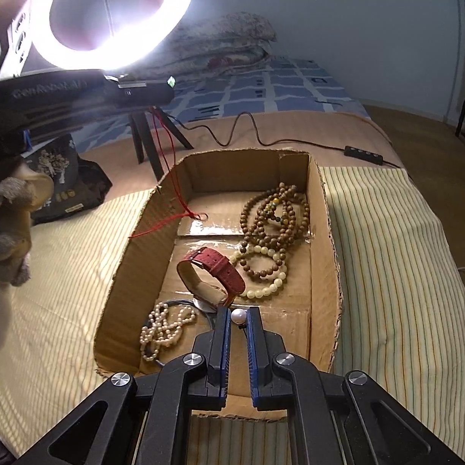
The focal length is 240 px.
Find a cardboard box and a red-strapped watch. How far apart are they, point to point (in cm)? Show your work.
Cardboard box: at (216, 181), depth ≈ 29.3 cm
Red-strapped watch: at (205, 258), depth ≈ 17.9 cm
Gap across the image ≈ 9.7 cm
Depth gap = 29.3 - 17.9 = 11.4 cm
Distance = sqrt(gap across the image^2 + depth gap^2) = sqrt(9.7^2 + 11.4^2) = 15.0 cm
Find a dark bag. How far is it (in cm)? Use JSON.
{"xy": [81, 182], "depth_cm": 30.9}
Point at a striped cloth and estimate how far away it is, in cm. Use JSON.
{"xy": [406, 330], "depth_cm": 17.1}
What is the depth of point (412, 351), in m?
0.159
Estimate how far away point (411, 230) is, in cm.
22.4
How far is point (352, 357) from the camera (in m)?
0.171
